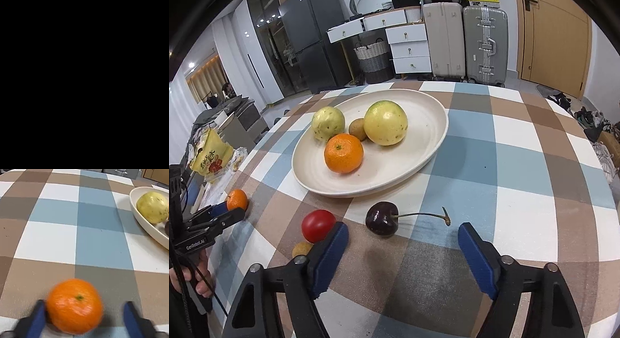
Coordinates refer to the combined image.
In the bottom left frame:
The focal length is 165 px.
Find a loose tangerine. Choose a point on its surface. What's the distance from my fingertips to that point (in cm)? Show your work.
Where the fingertips would meet: pixel (84, 304), depth: about 13.1 cm
Loose tangerine: pixel (74, 305), depth: about 11.6 cm
Forward = object depth - fingertip depth = 11.6 - 13.1 = -1.5 cm
Right of the fingertips: about -0.7 cm
Down from the fingertips: about -0.3 cm
Straight-line distance = sqrt(forward^2 + right^2 + down^2) = sqrt((-1.5)^2 + (-0.7)^2 + (-0.3)^2) = 1.7 cm
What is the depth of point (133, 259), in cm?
22.2
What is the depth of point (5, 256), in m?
0.188
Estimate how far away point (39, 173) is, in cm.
37.5
